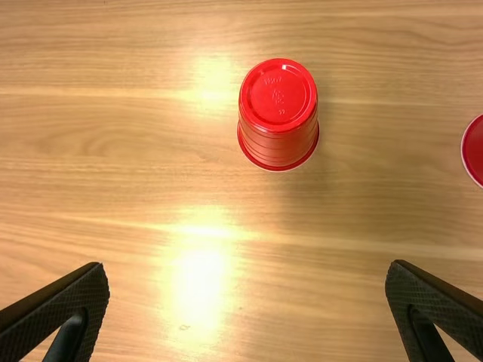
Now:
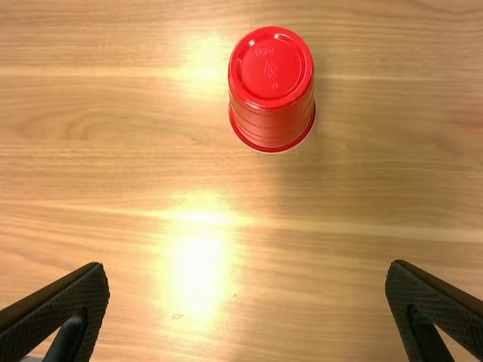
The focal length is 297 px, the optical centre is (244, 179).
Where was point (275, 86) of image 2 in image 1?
[281, 111]
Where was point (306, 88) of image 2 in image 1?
[310, 114]
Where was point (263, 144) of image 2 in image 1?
[270, 163]
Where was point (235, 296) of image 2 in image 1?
[240, 308]
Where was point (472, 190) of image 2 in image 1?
[469, 210]
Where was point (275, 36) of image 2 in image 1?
[283, 67]
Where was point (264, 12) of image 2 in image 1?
[272, 40]
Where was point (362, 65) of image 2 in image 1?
[363, 90]
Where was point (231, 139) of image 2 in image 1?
[239, 157]
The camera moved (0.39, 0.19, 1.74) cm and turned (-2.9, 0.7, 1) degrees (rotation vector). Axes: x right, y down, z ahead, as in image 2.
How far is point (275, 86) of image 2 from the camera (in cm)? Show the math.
Match in image 1: (281, 111)
Lens distortion: small
Corrected for the turn = (281, 111) rotated by (2.9, -0.7, -1) degrees = (276, 94)
Shift in y = 94 - 86 = 8 px, too small to triangulate
Depth by eye: about 21.5 cm
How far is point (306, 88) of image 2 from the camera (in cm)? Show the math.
Match in image 1: (310, 114)
Lens distortion: small
Corrected for the turn = (310, 114) rotated by (2.9, -0.7, -1) degrees = (306, 97)
Shift in y = 97 - 88 = 9 px, too small to triangulate
Depth by eye: about 21.5 cm
